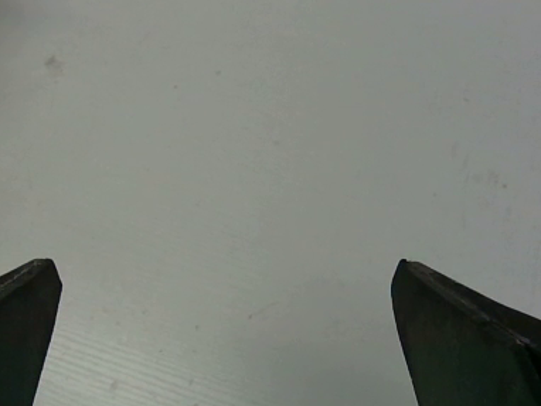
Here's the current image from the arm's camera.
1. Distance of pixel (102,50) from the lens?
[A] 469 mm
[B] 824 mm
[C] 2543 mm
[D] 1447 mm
[A] 469 mm
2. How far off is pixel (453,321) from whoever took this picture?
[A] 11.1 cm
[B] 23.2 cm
[A] 11.1 cm
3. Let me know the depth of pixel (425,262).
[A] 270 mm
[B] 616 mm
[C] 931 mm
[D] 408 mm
[D] 408 mm
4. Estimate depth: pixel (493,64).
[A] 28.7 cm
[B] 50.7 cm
[B] 50.7 cm
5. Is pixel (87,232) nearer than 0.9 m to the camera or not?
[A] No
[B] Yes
[B] Yes
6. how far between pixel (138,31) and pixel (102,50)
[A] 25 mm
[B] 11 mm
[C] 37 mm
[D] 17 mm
[C] 37 mm
